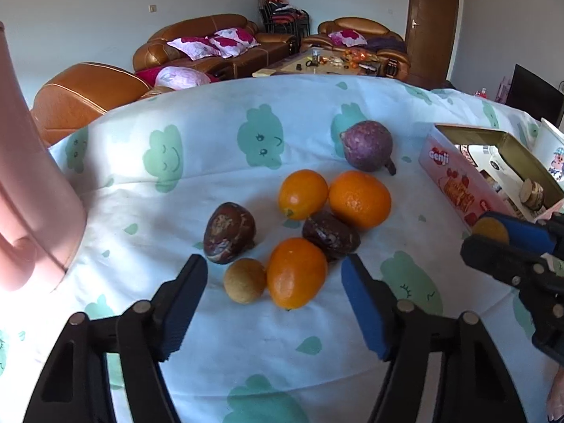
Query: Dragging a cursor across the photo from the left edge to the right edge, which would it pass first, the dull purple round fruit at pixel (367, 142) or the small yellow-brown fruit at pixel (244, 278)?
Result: the small yellow-brown fruit
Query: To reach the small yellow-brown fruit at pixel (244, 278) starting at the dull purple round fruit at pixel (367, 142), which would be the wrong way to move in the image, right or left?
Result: right
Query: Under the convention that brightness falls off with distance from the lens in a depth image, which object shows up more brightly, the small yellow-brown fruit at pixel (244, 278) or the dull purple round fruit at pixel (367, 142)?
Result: the small yellow-brown fruit
